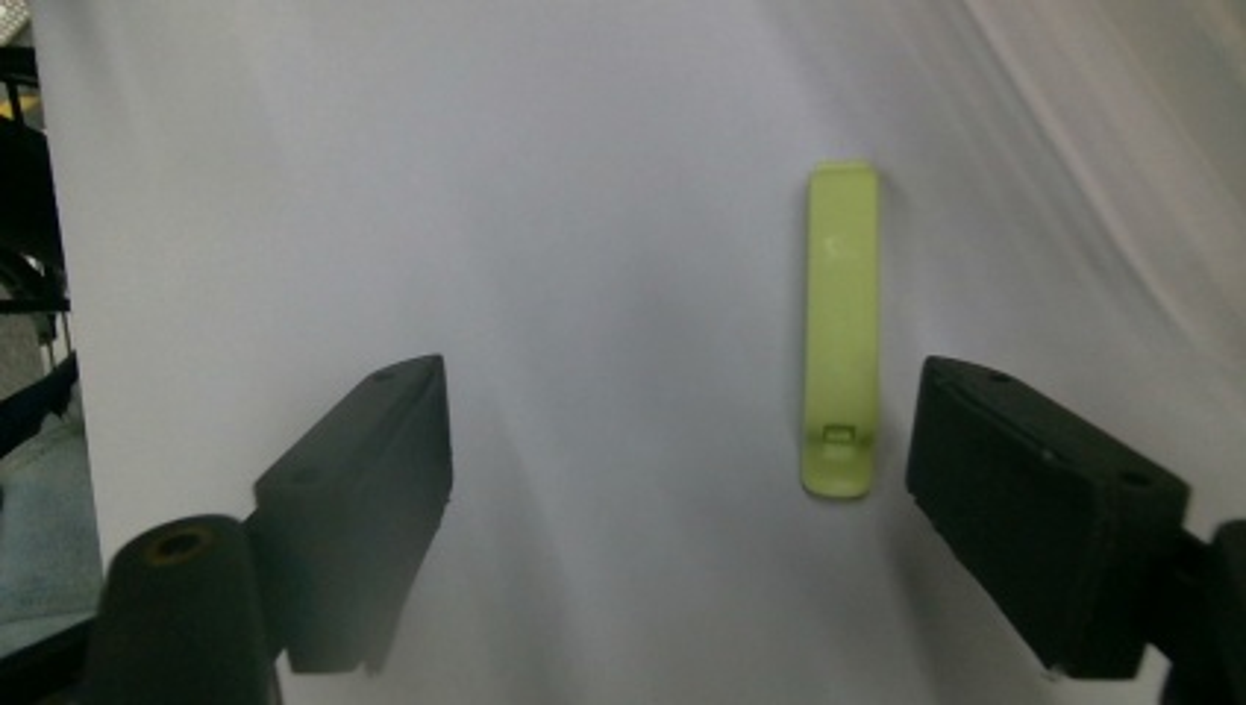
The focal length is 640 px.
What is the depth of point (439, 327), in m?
0.155
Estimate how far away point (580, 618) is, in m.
0.135
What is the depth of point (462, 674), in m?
0.140
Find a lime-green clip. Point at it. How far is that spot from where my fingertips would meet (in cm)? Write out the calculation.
Where the fingertips would meet: at (672, 388), depth ≈ 11.2 cm
Lime-green clip: at (841, 315), depth ≈ 12.2 cm
Ahead = object depth − fingertip depth = 12.2 − 11.2 = 1.0 cm
Right of the fingertips ≈ 3.3 cm
Down from the fingertips ≈ -1.3 cm
Distance = √(ahead² + right² + down²) = √(1.0² + 3.3² + (-1.3)²) = 3.7 cm
